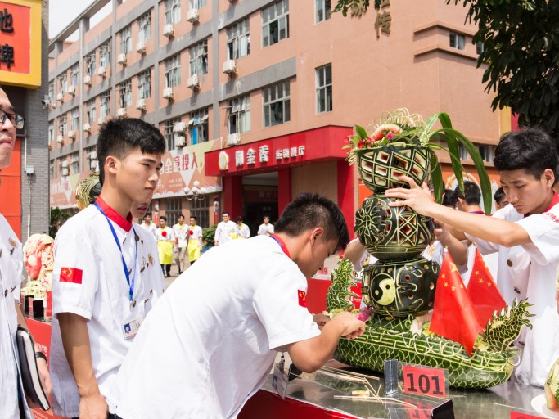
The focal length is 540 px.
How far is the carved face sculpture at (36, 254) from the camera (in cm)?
401.2
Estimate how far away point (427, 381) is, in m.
1.633
